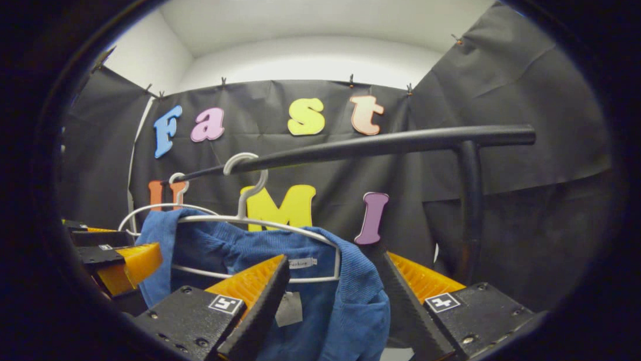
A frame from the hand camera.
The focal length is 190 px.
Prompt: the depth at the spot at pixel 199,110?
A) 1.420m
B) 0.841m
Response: B

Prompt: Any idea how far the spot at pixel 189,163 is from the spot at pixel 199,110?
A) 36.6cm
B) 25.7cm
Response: A

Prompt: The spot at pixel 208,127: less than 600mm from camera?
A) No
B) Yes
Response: A

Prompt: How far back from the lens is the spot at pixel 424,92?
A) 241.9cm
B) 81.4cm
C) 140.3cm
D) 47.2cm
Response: B

